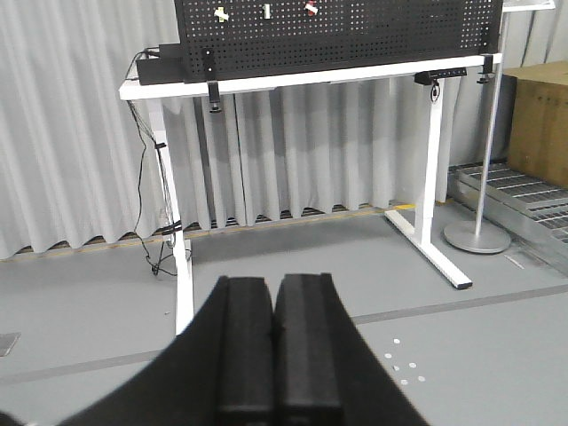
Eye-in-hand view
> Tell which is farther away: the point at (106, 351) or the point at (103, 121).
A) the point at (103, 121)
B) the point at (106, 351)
A
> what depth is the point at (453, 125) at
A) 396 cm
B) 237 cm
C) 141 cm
B
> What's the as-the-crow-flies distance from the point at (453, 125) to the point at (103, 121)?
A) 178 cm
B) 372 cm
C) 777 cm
A
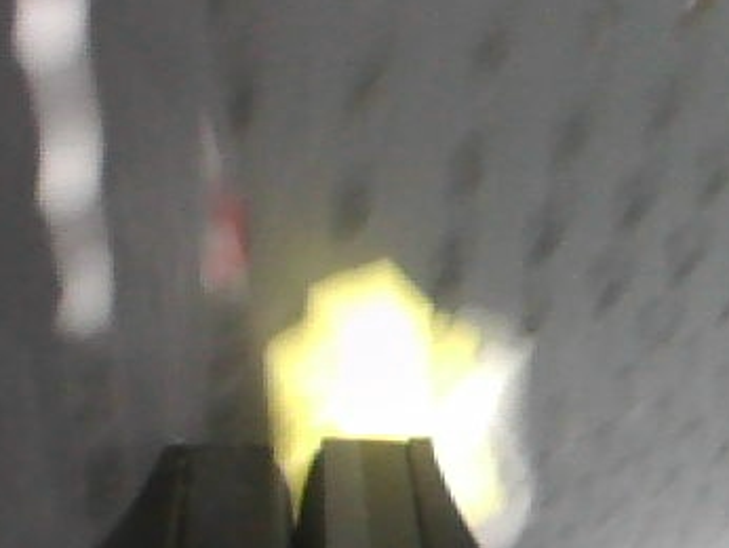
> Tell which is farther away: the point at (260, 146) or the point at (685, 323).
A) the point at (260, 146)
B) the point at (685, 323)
B
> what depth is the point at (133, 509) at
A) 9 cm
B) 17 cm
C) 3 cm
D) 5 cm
A
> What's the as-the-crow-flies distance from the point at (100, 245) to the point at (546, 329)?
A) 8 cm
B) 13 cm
A
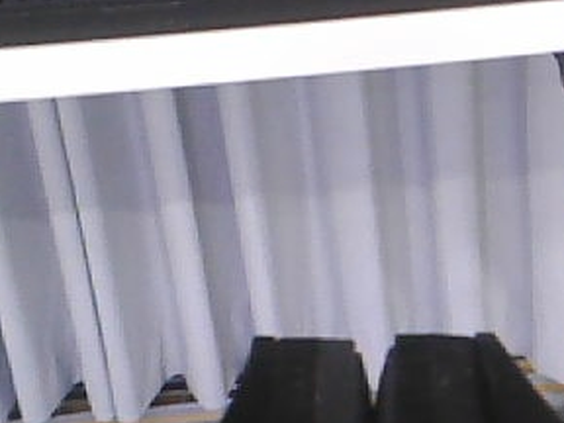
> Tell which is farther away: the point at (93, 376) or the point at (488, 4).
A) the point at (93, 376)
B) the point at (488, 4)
A
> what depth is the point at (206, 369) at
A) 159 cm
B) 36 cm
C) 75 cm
A
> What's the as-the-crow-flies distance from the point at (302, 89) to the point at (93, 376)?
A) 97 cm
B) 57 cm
B
